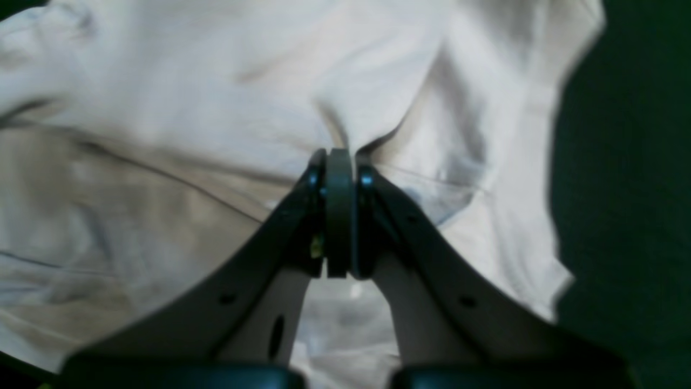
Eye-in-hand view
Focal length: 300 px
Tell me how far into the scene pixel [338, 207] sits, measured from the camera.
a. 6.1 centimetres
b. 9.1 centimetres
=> b
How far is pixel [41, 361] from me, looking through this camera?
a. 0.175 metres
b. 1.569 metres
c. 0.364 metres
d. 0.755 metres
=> a
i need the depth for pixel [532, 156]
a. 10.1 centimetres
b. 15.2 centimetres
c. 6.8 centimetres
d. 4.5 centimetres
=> b
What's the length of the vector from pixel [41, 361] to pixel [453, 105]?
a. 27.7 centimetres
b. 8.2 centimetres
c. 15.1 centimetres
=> a
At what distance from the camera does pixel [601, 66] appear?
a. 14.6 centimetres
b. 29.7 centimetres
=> a
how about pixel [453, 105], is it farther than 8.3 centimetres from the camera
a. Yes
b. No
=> a
